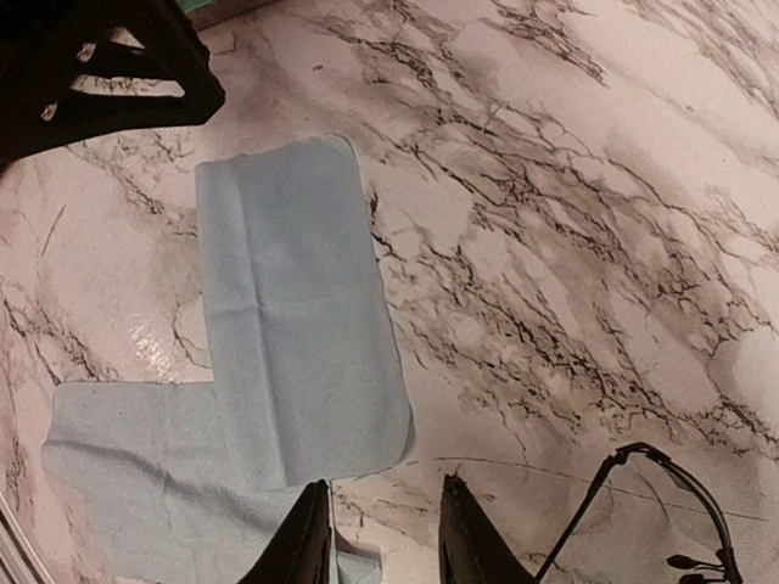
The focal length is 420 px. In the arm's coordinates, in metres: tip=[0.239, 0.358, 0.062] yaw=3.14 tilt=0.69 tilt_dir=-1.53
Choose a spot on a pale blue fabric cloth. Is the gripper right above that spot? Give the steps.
Pale blue fabric cloth: at (190, 471)
Where the gripper would land: (387, 464)
Offset right in the picture ≈ -0.078 m
Offset up in the picture ≈ -0.007 m
Picture right, in the arm's axes = (cos(yaw), sin(yaw)) = (cos(3.14), sin(3.14)) = (-1.000, 0.002)
Picture up, in the arm's axes = (-sin(yaw), cos(yaw)) = (-0.002, -1.000)
Move = offset right * picture right + offset up * picture up = -0.078 * (-1.000, 0.002) + (-0.007) * (-0.002, -1.000) = (0.078, 0.007) m
New position = tip + move = (0.239, 0.358) + (0.078, 0.007) = (0.317, 0.365) m
Distance to move = sqrt(0.078^2 + 0.007^2) = 0.078 m
Lined up (within 0.02 m)? 0.078 >= 0.02, so no
